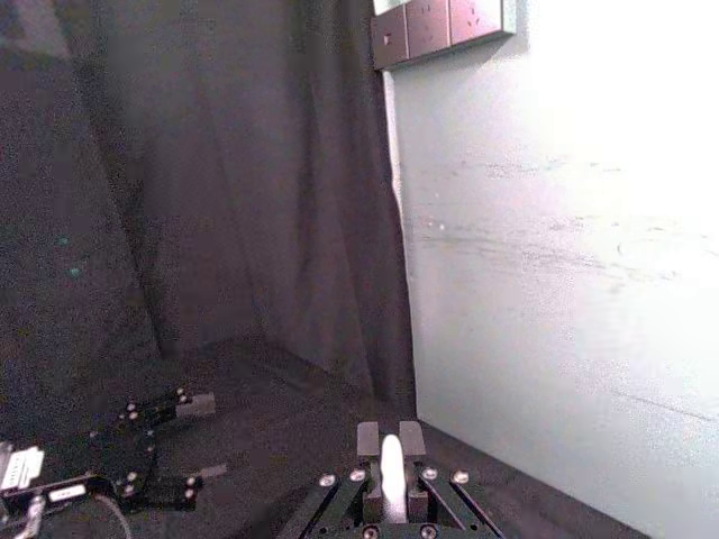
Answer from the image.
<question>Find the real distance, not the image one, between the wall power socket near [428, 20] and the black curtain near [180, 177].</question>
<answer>492 mm</answer>
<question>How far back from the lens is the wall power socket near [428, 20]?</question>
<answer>710 mm</answer>
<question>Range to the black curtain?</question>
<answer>768 mm</answer>
